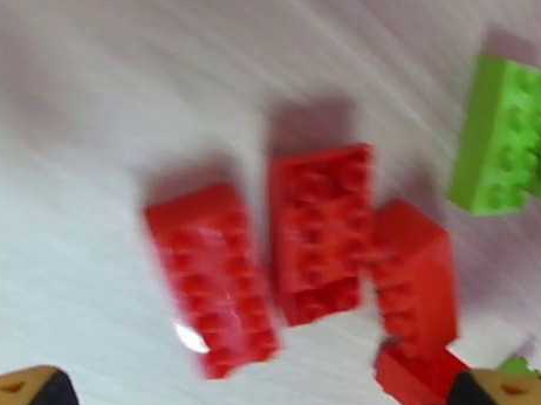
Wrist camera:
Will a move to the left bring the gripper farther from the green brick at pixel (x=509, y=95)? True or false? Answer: True
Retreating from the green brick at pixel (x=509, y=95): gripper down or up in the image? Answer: Down
